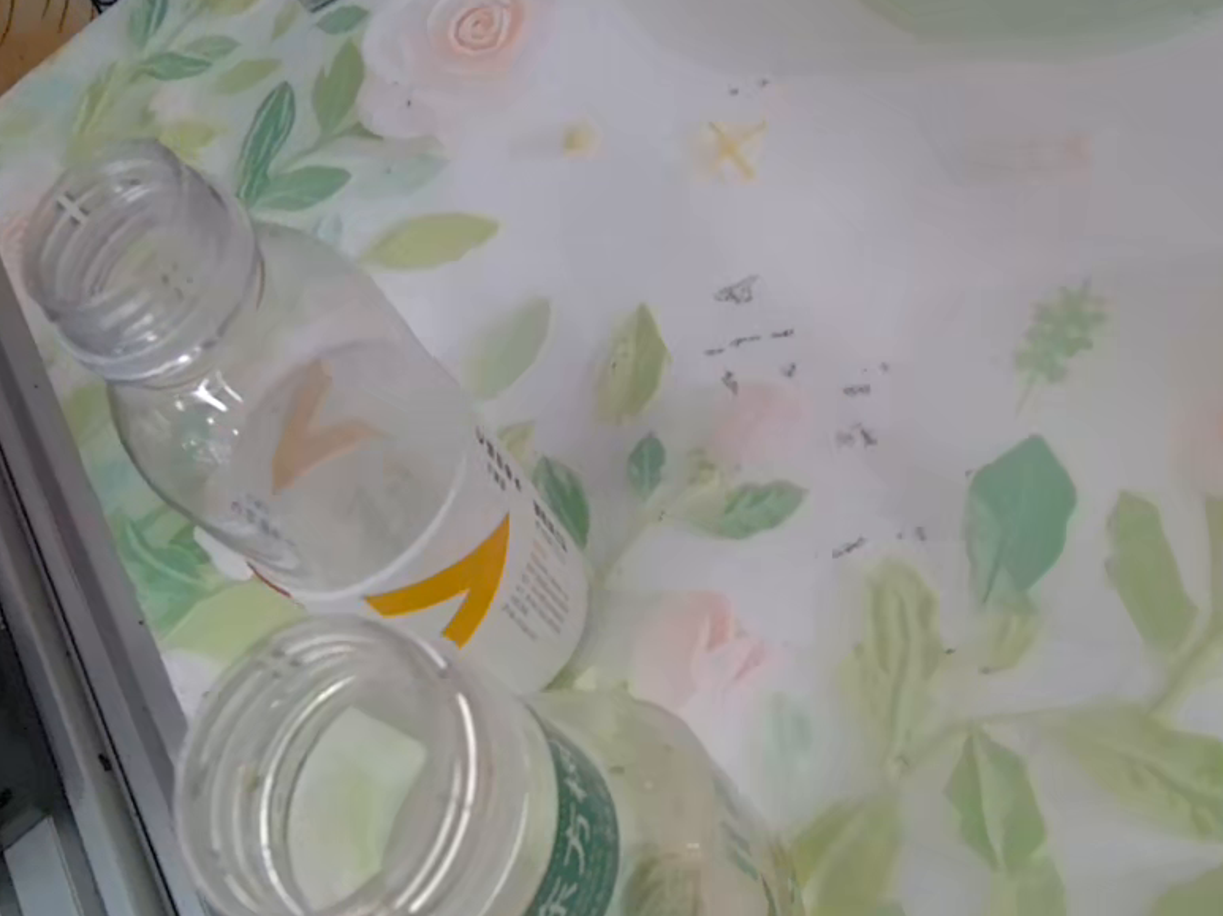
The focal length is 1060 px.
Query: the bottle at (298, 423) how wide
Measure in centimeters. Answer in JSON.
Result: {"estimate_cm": 6}
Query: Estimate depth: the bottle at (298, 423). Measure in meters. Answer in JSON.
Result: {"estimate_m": 0.22}
